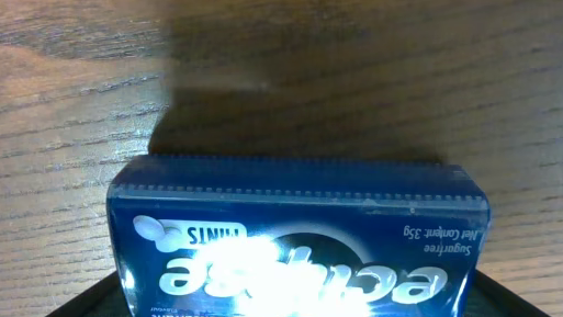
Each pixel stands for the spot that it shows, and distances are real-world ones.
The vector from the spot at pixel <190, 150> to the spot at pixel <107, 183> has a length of 1 inch.
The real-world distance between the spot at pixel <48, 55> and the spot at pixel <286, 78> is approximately 2 inches.
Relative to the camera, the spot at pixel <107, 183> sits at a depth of 4 inches.
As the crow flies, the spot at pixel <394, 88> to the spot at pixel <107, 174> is 3 inches.
